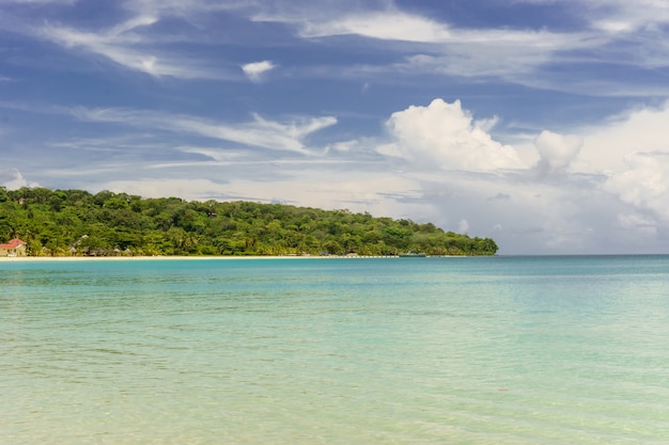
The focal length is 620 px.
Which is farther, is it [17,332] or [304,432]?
[17,332]

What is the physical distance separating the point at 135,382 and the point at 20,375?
9.88 ft

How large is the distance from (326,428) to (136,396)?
169 inches

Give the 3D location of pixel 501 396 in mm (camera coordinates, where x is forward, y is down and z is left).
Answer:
(12070, 3379, -3244)

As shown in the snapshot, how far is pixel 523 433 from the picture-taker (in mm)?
9680

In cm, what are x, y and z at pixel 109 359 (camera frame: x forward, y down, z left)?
(1631, 359, 590)

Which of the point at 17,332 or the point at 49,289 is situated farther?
the point at 49,289

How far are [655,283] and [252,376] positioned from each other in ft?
178

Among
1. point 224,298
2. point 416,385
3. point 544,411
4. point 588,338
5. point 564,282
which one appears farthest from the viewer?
point 564,282

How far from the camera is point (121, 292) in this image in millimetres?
42156

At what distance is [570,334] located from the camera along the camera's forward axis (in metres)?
21.3

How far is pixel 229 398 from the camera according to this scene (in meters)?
11.9

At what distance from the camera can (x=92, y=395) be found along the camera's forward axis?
1220 centimetres

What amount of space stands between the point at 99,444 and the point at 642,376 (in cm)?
1157

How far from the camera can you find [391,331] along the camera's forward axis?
72.0ft

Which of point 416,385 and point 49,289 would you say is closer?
point 416,385

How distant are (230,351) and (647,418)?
10787 millimetres

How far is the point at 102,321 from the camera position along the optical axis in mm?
24938

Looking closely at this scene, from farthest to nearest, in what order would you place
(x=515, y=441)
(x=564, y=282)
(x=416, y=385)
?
1. (x=564, y=282)
2. (x=416, y=385)
3. (x=515, y=441)

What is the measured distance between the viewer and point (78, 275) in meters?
68.8

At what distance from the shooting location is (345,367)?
15039mm

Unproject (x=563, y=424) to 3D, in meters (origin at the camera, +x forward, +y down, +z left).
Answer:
(10.23, 3.32, -3.77)

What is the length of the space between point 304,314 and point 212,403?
16.6 meters
